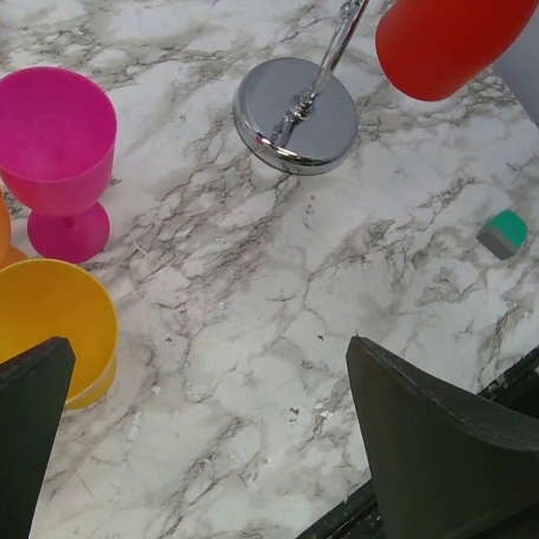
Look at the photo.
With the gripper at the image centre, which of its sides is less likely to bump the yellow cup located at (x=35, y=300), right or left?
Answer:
right
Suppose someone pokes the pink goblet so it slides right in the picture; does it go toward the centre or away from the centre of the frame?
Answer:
toward the centre
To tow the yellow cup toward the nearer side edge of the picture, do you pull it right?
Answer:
no
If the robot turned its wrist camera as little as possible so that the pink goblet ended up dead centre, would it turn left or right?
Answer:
left
